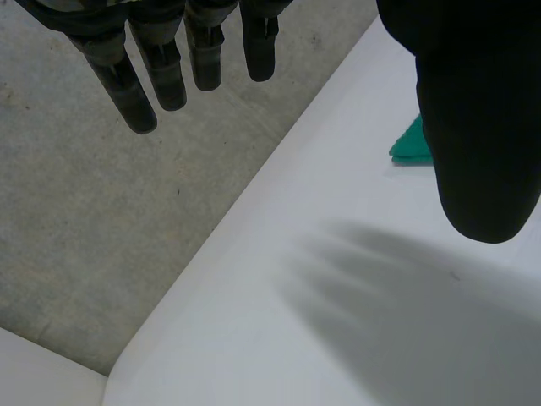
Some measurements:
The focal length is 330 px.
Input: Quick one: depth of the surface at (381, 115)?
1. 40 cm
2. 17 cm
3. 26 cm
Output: 1. 40 cm
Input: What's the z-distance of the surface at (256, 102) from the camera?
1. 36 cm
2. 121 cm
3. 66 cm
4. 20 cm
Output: 3. 66 cm
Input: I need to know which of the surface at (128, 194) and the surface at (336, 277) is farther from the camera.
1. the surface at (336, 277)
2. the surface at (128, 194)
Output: 2. the surface at (128, 194)
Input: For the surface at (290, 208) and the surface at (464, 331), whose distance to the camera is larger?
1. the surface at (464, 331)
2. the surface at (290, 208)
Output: 2. the surface at (290, 208)
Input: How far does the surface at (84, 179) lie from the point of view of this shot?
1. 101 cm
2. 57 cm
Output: 2. 57 cm
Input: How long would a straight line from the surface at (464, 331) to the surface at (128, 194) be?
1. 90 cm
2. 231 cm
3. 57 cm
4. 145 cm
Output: 3. 57 cm
